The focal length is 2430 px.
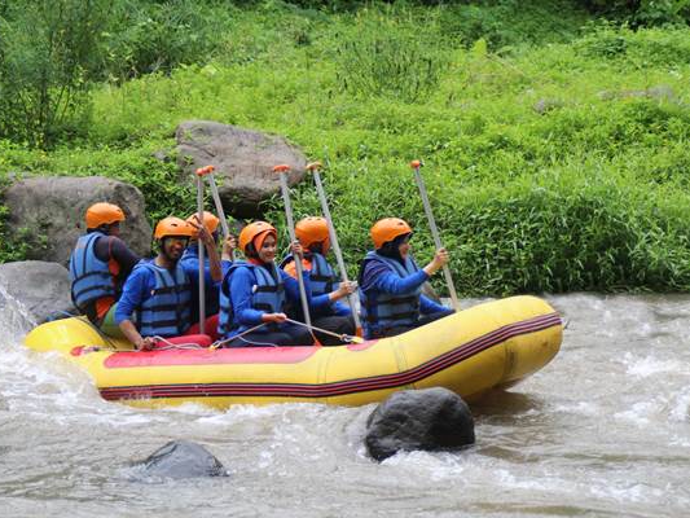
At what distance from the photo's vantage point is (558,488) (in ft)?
35.6

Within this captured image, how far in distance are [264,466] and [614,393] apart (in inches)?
140

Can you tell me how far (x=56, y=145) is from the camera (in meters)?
25.8

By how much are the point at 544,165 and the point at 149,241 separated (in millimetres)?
4389

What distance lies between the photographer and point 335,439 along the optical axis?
1280 cm

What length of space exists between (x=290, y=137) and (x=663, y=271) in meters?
6.17

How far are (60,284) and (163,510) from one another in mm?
10041

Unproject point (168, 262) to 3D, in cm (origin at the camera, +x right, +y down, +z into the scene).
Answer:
(-114, 2, 1582)

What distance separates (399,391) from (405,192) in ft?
35.0

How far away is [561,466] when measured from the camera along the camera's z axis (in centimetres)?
1168

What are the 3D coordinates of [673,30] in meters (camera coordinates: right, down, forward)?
(4.72, -3.28, 34.93)

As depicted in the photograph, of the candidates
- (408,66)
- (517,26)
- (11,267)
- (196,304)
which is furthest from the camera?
(517,26)

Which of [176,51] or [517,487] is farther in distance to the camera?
[176,51]

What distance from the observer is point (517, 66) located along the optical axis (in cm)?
3162

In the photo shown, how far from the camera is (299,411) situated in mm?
13718

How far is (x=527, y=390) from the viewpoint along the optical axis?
15.4 meters

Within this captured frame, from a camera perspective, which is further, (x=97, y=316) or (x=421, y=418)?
(x=97, y=316)

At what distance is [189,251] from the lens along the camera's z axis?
16.6m

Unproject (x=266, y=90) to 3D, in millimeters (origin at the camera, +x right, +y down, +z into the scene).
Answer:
(-963, -2060, 29668)

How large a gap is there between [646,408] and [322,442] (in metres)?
2.19

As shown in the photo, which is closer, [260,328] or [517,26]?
[260,328]

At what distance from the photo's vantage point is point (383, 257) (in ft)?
49.7

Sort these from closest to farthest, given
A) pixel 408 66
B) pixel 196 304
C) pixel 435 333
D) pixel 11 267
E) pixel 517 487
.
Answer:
pixel 517 487 < pixel 435 333 < pixel 196 304 < pixel 11 267 < pixel 408 66
